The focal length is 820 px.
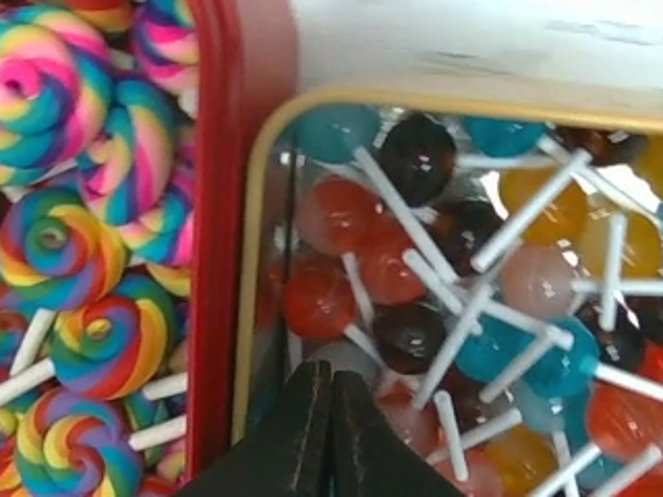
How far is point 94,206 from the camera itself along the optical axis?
139mm

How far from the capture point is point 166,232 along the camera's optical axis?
140mm

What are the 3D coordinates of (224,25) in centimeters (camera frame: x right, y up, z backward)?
(-1.4, 3.0, -11.0)

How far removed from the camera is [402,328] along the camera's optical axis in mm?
142

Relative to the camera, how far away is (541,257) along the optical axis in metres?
0.139

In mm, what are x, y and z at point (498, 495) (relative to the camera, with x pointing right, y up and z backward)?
(30, -44, -143)

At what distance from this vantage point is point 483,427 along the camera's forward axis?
142 millimetres

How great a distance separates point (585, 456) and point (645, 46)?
0.073 m

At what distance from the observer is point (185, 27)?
0.132 m

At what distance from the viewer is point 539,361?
0.458 feet

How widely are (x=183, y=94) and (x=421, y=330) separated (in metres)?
0.057

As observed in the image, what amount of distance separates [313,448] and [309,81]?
0.247 ft

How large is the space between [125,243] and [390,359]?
5.1cm

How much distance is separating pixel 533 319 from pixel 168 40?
0.251 ft

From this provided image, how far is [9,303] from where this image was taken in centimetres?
14.5

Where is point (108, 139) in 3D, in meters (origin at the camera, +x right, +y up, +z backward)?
(-0.037, 0.018, -0.137)

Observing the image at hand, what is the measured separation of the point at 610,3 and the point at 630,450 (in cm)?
7.9

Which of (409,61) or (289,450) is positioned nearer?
(289,450)

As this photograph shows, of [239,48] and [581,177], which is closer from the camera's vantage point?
[239,48]

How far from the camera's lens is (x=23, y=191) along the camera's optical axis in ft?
0.469

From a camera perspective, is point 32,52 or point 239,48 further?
point 32,52
